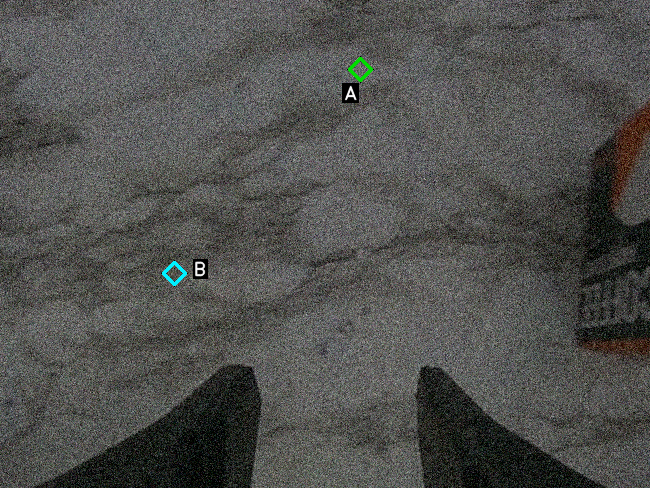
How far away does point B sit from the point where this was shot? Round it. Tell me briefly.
Roughly 42 centimetres from the viewpoint.
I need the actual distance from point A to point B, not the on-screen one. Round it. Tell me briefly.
About 18 centimetres.
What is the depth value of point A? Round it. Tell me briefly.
44 centimetres.
